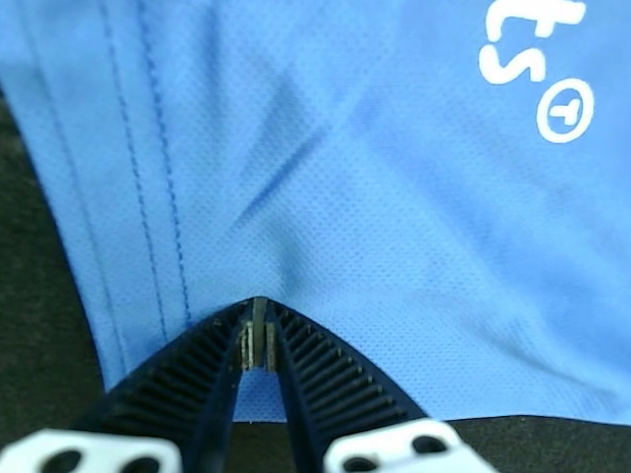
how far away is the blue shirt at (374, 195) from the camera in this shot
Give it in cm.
12.3cm.
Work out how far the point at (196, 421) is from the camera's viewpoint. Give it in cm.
8.3cm.
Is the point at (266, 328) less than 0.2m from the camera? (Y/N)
Y.
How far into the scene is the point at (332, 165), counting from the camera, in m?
0.117m.
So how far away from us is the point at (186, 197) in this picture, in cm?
11.3cm.
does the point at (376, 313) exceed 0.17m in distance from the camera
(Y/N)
N.
